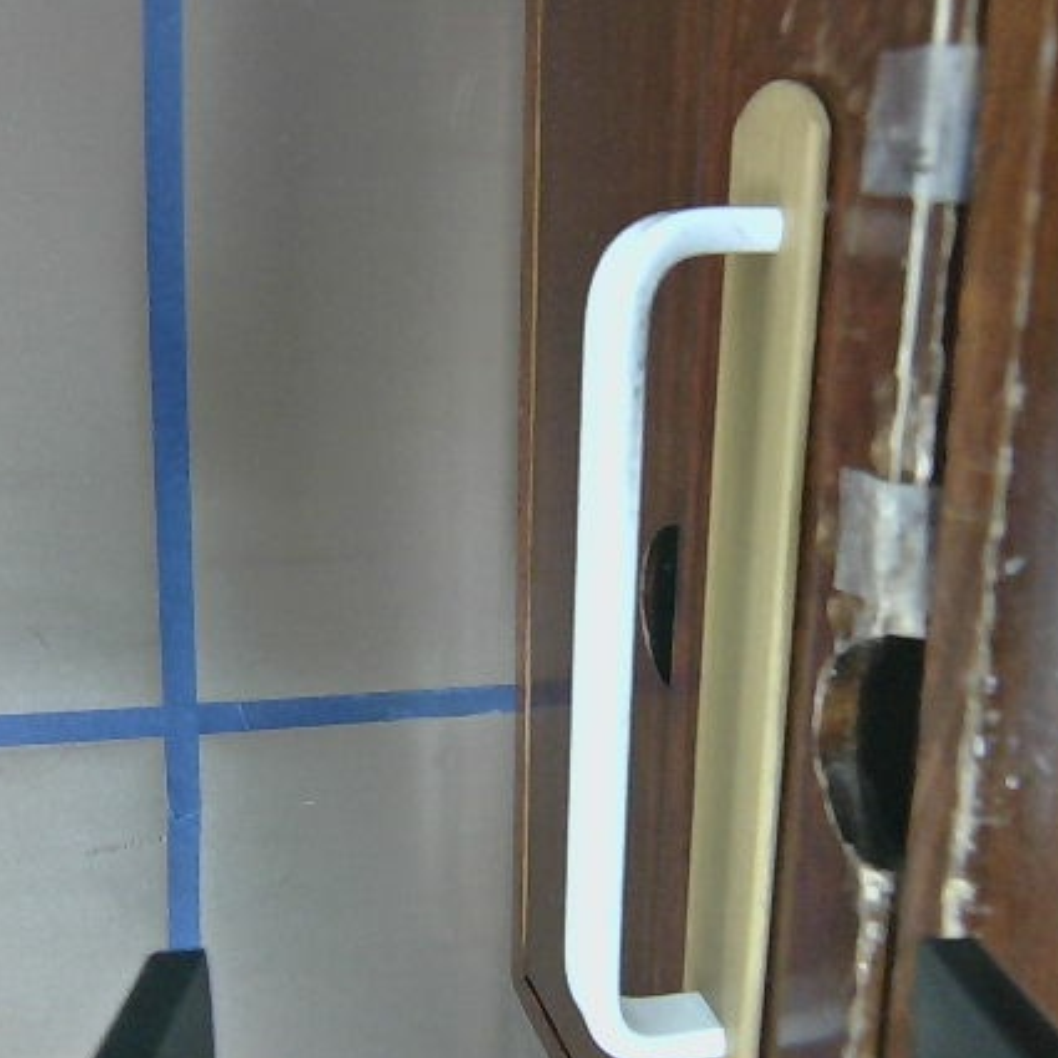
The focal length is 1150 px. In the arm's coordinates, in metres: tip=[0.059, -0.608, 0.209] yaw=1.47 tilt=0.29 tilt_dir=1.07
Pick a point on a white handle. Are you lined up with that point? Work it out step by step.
White handle: at (665, 1029)
Spot straight below the gripper: (327, 598)
Error right in the image: about 0.041 m
Error up in the image: about -0.052 m
Image right, in the arm's axes = (cos(yaw), sin(yaw)) = (cos(1.47), sin(1.47)) = (0.101, 0.995)
Image up, in the arm's axes = (-sin(yaw), cos(yaw)) = (-0.995, 0.101)
Move = error right * image right + error up * image up = 0.041 * (0.101, 0.995) + (-0.052) * (-0.995, 0.101) = (0.056, 0.036) m
New position = tip + move = (0.059, -0.608) + (0.056, 0.036) = (0.115, -0.572) m
Length of the move = sqrt(0.056^2 + 0.036^2) = 0.067 m
Lined up (within 0.02 m)? 0.067 >= 0.02, so no
